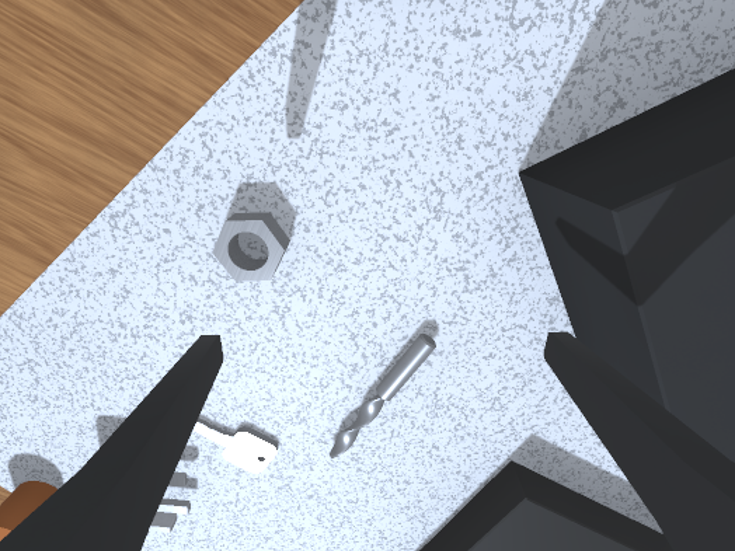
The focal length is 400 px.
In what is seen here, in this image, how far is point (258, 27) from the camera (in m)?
0.142

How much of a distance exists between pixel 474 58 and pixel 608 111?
5.4cm

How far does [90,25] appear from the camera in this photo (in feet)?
0.463

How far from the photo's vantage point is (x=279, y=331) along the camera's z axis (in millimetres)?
188

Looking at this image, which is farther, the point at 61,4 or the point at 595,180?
the point at 61,4

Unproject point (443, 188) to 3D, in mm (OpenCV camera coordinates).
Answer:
(31, -35, 162)

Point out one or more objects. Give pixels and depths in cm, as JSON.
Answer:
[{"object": "cylinder", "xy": [11, 513], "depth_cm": 20.8}, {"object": "box", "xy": [696, 255], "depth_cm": 10.2}, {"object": "nut", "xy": [234, 254], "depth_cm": 16.5}, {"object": "key", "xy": [241, 445], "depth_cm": 21.0}]

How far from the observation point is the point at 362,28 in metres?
0.141

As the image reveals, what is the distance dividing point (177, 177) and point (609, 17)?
16.9cm

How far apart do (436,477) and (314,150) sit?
187 mm

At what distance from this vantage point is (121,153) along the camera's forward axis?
158mm

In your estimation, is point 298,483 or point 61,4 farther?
point 298,483

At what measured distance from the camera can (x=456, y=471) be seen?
0.222 meters

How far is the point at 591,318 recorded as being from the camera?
0.498 feet

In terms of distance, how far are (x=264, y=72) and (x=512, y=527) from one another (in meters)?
0.241

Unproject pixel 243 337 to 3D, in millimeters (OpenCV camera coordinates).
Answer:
(-60, 30, 189)

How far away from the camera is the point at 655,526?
0.237 metres
